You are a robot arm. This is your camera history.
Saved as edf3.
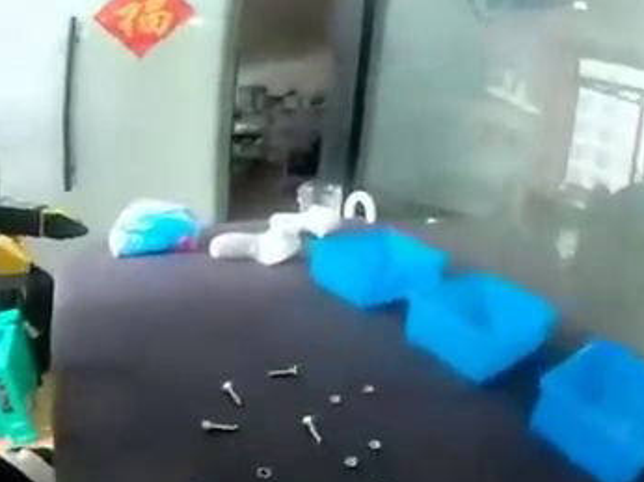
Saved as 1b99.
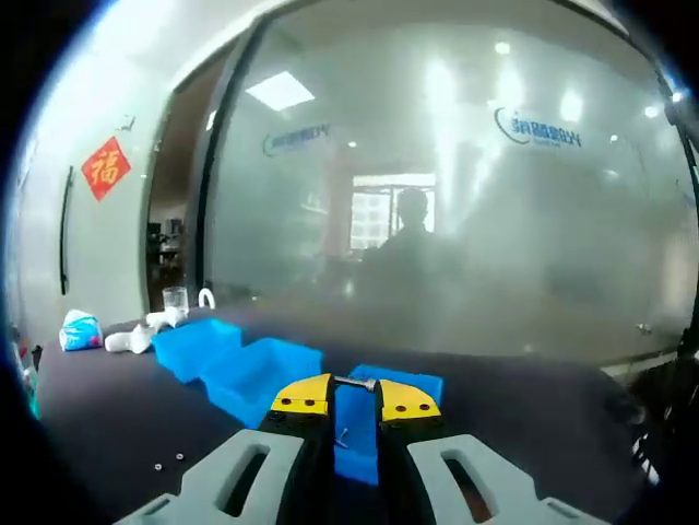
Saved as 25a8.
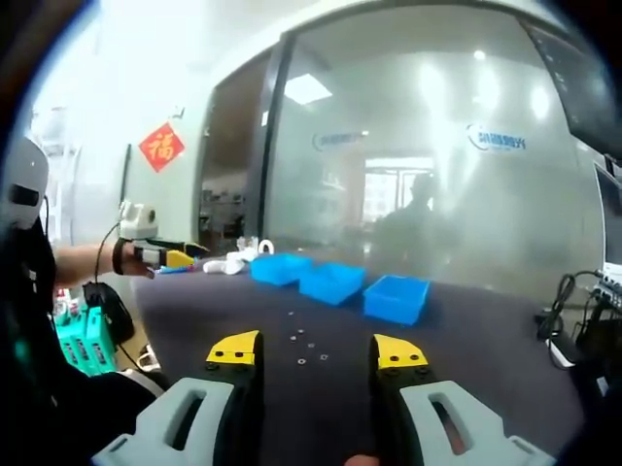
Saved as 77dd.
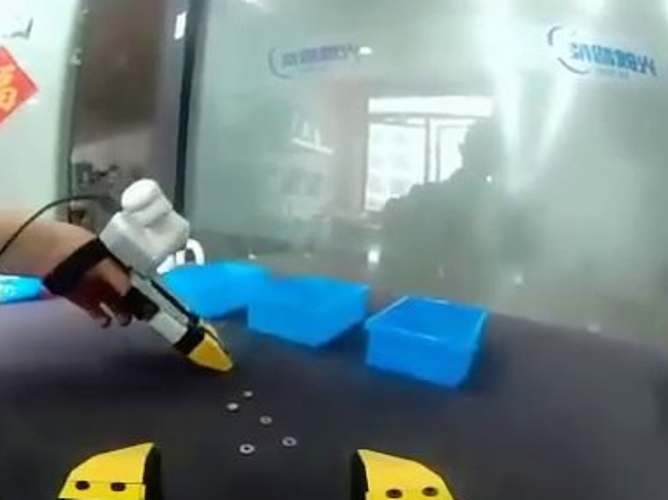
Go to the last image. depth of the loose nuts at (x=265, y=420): 268 mm
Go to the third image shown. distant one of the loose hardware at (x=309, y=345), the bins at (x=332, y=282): The bins
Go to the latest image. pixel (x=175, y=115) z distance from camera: 931 mm
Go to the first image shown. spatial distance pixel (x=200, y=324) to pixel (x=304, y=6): 1275 mm
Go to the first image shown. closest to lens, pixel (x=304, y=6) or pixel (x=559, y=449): Pixel (x=559, y=449)
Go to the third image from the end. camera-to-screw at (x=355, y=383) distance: 111 mm
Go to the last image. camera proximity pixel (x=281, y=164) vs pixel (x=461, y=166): Pixel (x=461, y=166)
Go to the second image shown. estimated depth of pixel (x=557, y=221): 358 mm
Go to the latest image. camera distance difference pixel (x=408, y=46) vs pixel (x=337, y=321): 218 mm
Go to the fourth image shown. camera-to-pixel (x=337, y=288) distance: 576 mm
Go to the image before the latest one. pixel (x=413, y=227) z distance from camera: 662 mm
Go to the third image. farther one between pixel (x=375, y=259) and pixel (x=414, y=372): Pixel (x=375, y=259)
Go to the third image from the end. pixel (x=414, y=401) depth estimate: 80 mm
